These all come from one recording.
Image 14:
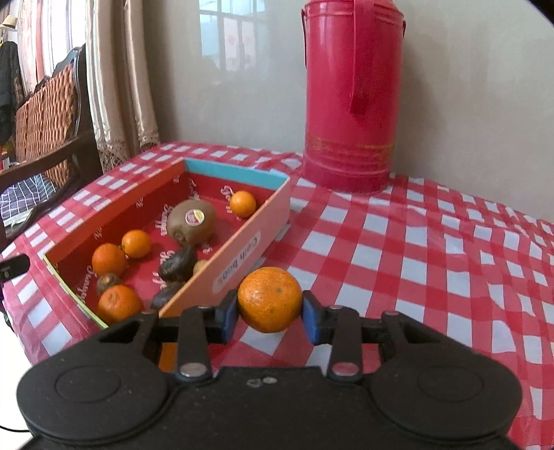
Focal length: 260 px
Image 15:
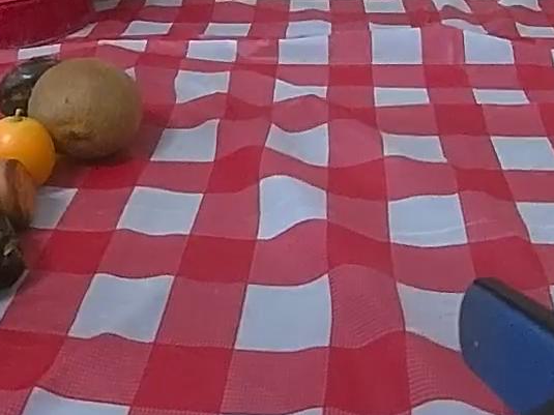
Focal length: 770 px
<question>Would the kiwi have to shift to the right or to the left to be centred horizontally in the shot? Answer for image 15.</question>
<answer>right</answer>
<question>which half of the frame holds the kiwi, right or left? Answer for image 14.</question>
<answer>left</answer>
